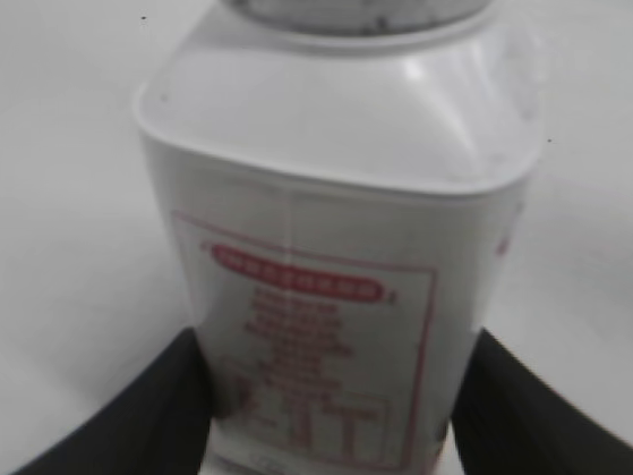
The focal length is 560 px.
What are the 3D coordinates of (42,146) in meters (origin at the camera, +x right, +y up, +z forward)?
(-0.103, 0.034, 0.210)

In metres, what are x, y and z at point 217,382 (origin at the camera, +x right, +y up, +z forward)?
(-0.019, -0.028, 0.109)

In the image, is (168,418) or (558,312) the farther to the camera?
(558,312)

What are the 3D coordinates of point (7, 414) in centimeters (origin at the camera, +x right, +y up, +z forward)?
(-7.3, -4.2, 13.6)

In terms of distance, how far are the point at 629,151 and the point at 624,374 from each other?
11.2cm

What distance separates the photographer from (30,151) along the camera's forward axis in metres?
0.21

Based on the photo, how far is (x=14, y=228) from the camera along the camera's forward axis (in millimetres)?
178

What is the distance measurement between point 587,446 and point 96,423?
70 millimetres

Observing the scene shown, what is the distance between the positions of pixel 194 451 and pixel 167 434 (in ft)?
0.06

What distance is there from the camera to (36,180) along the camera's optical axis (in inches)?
7.70

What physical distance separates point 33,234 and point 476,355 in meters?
0.14

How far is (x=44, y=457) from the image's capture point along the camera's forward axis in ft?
0.25

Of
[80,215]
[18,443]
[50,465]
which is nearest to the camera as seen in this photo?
[50,465]

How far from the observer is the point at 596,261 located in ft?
0.59

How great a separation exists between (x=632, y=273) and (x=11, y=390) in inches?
7.10

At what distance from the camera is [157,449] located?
8.8cm

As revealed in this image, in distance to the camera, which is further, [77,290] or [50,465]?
[77,290]

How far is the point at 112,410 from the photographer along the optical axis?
89 millimetres

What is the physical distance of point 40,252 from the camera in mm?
172

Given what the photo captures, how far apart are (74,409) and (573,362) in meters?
0.13

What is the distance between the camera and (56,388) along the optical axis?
14.1 centimetres

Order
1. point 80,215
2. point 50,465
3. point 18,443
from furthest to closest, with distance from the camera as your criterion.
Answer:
point 80,215 > point 18,443 > point 50,465
